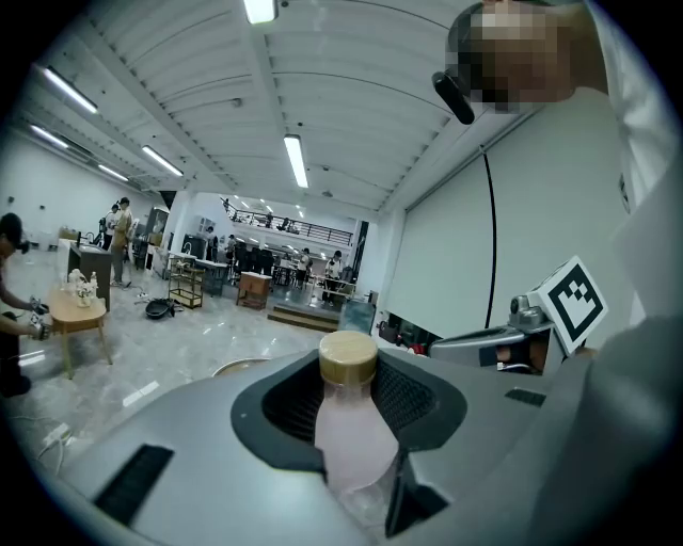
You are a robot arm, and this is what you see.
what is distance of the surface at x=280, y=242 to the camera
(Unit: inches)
195.4 in, roughly.
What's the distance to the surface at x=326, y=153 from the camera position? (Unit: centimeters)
Depth: 204.8 cm.
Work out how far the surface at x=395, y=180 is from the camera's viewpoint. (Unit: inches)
Depth: 93.8 in.
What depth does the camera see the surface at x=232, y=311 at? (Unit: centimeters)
I'd say 262.1 cm.
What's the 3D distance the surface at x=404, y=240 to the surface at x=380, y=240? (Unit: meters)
My estimate is 0.798 m.
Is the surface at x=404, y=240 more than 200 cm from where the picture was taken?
yes
